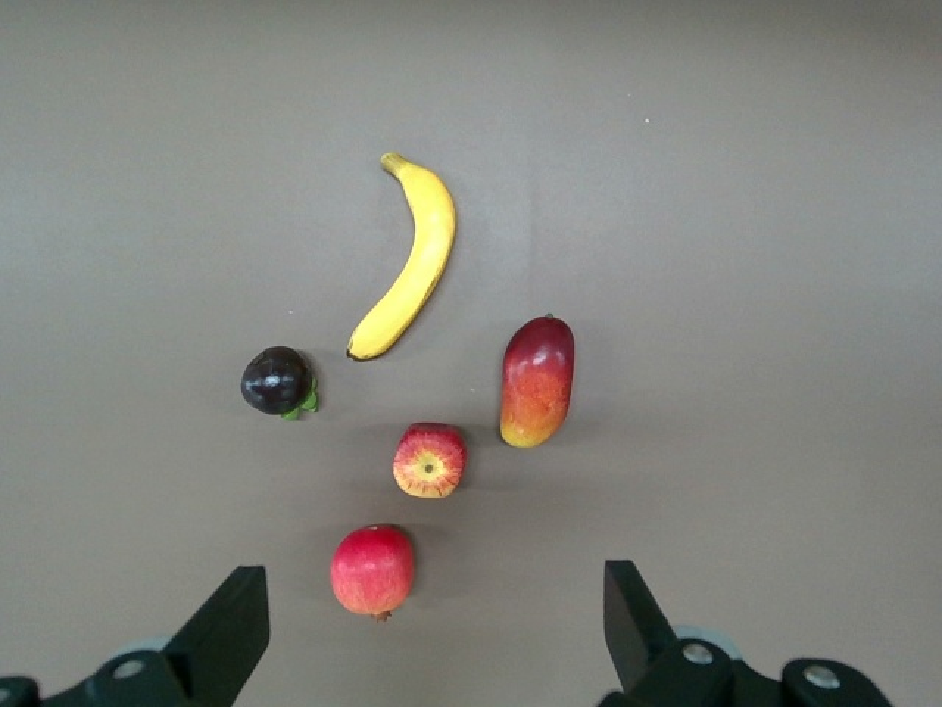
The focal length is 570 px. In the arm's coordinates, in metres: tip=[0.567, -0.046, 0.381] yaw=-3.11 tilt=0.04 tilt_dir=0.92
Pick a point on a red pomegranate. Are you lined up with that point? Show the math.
Red pomegranate: at (371, 569)
Where the gripper would land: (474, 377)
Offset right in the picture ≈ -0.092 m
Offset up in the picture ≈ -0.161 m
Picture right, in the arm's axes = (cos(yaw), sin(yaw)) = (cos(-3.11), sin(-3.11)) = (-1.000, -0.032)
Picture up, in the arm's axes = (-sin(yaw), cos(yaw)) = (0.032, -1.000)
Move = offset right × picture right + offset up × picture up = -0.092 × (-1.000, -0.032) + (-0.161) × (0.032, -1.000) = (0.087, 0.164) m
Goal = tip + move = (0.567, -0.046) + (0.087, 0.164) = (0.654, 0.118) m
Distance to move = √(0.087² + 0.164²) = 0.186 m
Lined up (within 0.02 m)? 0.186 ≥ 0.02, so no
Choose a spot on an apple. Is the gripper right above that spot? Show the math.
Apple: at (430, 461)
Where the gripper would land: (474, 377)
Offset right in the picture ≈ -0.038 m
Offset up in the picture ≈ -0.063 m
Picture right, in the arm's axes = (cos(yaw), sin(yaw)) = (cos(-3.11), sin(-3.11)) = (-1.000, -0.032)
Picture up, in the arm's axes = (-sin(yaw), cos(yaw)) = (0.032, -1.000)
Move = offset right × picture right + offset up × picture up = -0.038 × (-1.000, -0.032) + (-0.063) × (0.032, -1.000) = (0.036, 0.064) m
Goal = tip + move = (0.567, -0.046) + (0.036, 0.064) = (0.603, 0.018) m
Distance to move = √(0.036² + 0.064²) = 0.073 m
Lined up (within 0.02 m)? 0.073 ≥ 0.02, so no
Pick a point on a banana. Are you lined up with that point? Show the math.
Banana: at (409, 264)
Where the gripper would land: (474, 377)
Offset right in the picture ≈ -0.056 m
Offset up in the picture ≈ 0.108 m
Picture right, in the arm's axes = (cos(yaw), sin(yaw)) = (cos(-3.11), sin(-3.11)) = (-1.000, -0.032)
Picture up, in the arm's axes = (-sin(yaw), cos(yaw)) = (0.032, -1.000)
Move = offset right × picture right + offset up × picture up = -0.056 × (-1.000, -0.032) + 0.108 × (0.032, -1.000) = (0.059, -0.106) m
Goal = tip + move = (0.567, -0.046) + (0.059, -0.106) = (0.626, -0.152) m
Distance to move = √(0.059² + (-0.106)²) = 0.121 m
Lined up (within 0.02 m)? 0.121 ≥ 0.02, so no
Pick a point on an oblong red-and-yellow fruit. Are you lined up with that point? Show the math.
Oblong red-and-yellow fruit: at (537, 380)
Where the gripper would land: (474, 377)
Offset right in the picture ≈ 0.056 m
Offset up in the picture ≈ 0.005 m
Picture right, in the arm's axes = (cos(yaw), sin(yaw)) = (cos(-3.11), sin(-3.11)) = (-1.000, -0.032)
Picture up, in the arm's axes = (-sin(yaw), cos(yaw)) = (0.032, -1.000)
Move = offset right × picture right + offset up × picture up = 0.056 × (-1.000, -0.032) + 0.005 × (0.032, -1.000) = (-0.056, -0.007) m
Goal = tip + move = (0.567, -0.046) + (-0.056, -0.007) = (0.511, -0.053) m
Distance to move = √((-0.056)² + (-0.007)²) = 0.056 m
Lined up (within 0.02 m)? 0.056 ≥ 0.02, so no
